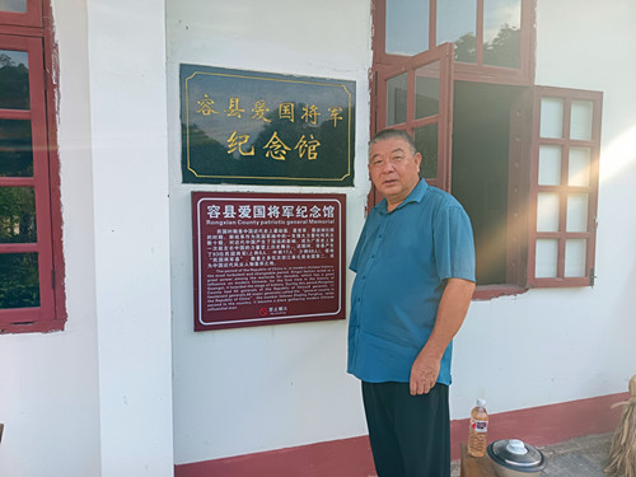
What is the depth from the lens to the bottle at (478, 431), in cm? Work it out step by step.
Edge pixels: (480, 399), (475, 457)
True size across the line of sight ≈ 23.1 cm
Apparent size = √((480 - 475)² + (457 - 399)²) = 58 px
Focal length ≈ 440 px
Depth = focal length · true size / apparent size = 440 · 23.1 / 58 = 175.2 cm
